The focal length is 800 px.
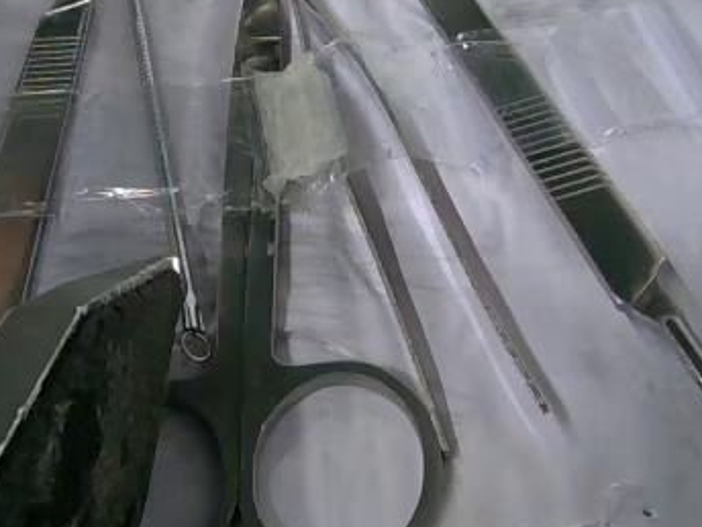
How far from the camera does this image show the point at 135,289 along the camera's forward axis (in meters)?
0.103

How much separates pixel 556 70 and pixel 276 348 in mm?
67

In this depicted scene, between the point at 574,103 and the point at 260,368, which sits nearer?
the point at 260,368

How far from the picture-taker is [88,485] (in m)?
0.085

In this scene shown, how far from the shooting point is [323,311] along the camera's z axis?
10.5cm

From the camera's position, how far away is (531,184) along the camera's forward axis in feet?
0.375

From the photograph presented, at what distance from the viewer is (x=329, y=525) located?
0.290 feet

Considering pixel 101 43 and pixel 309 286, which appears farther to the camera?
pixel 101 43

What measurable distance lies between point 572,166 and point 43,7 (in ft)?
0.337

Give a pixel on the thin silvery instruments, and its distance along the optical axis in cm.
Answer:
[256,286], 10.4 cm

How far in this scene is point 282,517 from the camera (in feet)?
0.291

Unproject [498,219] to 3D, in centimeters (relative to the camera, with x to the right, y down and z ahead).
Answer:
(2.1, -0.6, 11.1)

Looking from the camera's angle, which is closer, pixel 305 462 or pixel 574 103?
pixel 305 462

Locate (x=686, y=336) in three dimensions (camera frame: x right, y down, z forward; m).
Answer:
(0.040, 0.009, 0.094)

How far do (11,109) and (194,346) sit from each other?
0.059 meters

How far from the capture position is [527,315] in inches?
4.01

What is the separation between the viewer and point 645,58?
0.128 m

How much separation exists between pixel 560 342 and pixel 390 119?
0.147ft
